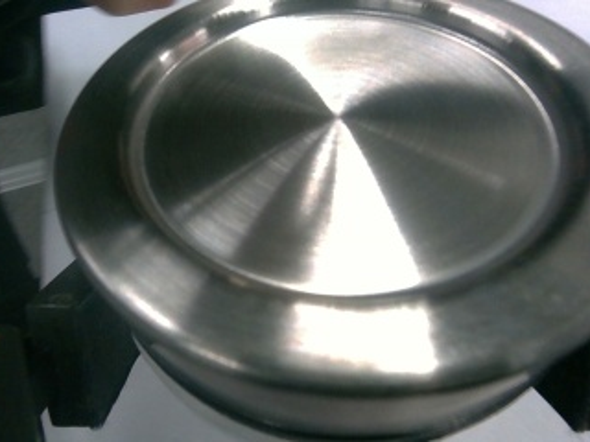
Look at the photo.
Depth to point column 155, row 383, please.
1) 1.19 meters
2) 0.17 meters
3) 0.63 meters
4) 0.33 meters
2)
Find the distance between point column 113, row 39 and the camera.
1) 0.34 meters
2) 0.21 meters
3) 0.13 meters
1)
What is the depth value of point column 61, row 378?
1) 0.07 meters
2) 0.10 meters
1)
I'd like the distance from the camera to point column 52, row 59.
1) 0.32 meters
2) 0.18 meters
1)
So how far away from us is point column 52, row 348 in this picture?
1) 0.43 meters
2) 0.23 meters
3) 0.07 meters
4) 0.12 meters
3)
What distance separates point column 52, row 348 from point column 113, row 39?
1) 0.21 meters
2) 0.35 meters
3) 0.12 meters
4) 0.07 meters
2)
